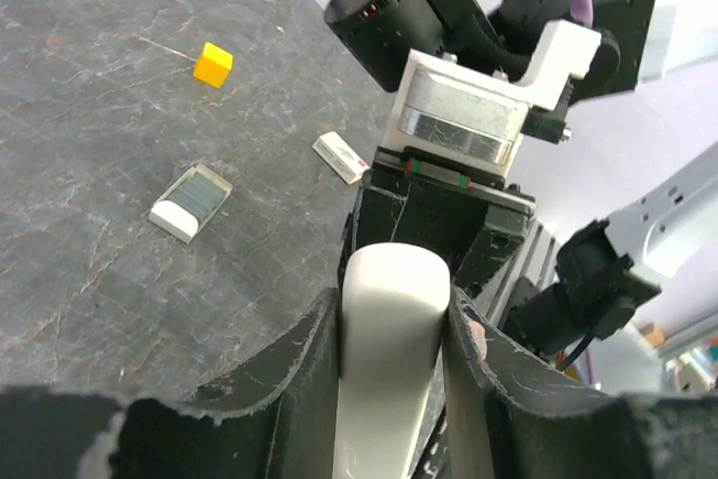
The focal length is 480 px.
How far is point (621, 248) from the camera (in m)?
0.42
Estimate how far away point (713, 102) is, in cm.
63.0
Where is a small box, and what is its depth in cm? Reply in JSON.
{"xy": [186, 207], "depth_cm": 31.2}
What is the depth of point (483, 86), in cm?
16.5
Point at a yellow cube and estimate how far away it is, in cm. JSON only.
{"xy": [214, 62], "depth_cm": 42.1}
